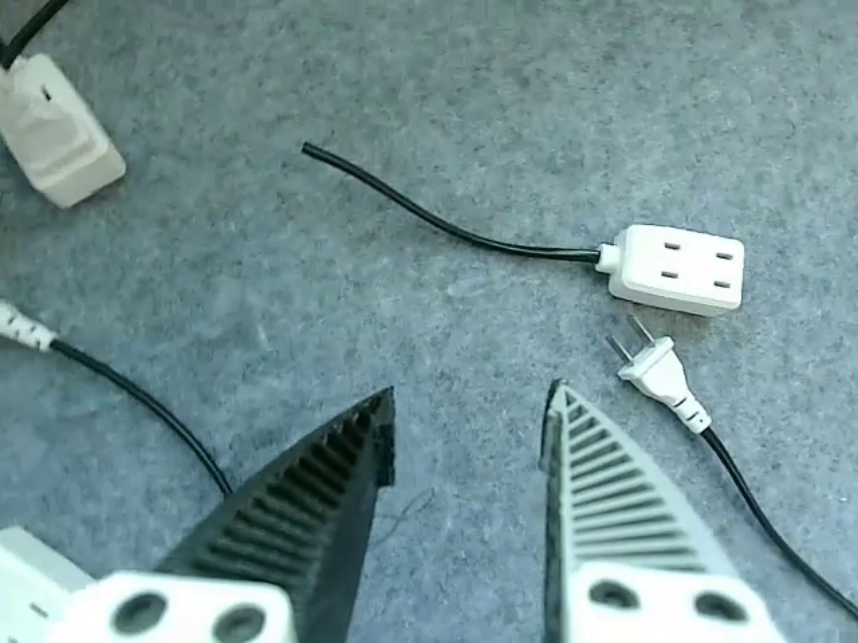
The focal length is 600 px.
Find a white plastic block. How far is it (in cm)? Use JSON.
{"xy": [672, 268], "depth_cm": 23.6}
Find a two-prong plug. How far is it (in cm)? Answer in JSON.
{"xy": [657, 374], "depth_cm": 23.9}
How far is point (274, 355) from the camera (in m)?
0.23
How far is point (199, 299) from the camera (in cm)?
23.0
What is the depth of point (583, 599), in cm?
7.3
